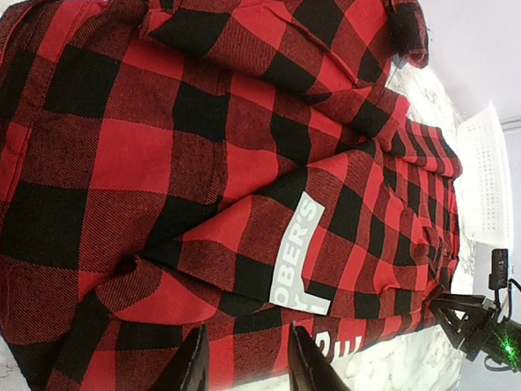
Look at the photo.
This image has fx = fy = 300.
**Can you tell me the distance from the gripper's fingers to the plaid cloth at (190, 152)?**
0.099 m

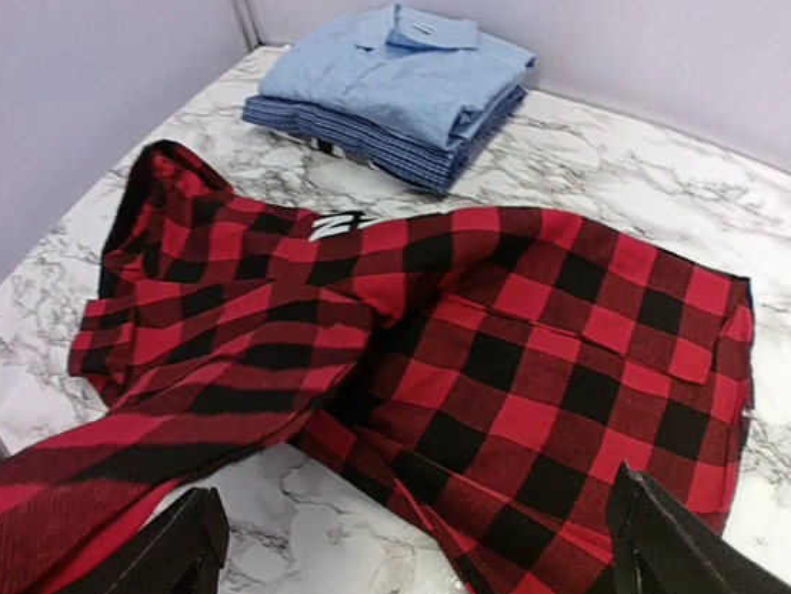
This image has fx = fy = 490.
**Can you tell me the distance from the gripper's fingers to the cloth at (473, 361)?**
0.289 m

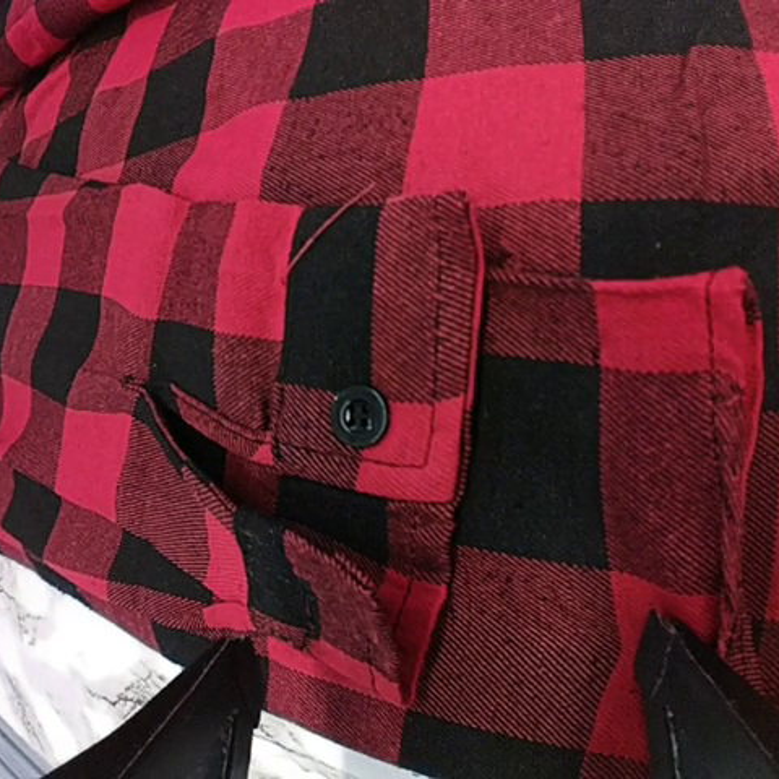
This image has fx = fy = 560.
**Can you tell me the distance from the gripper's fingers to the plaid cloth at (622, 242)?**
0.084 m

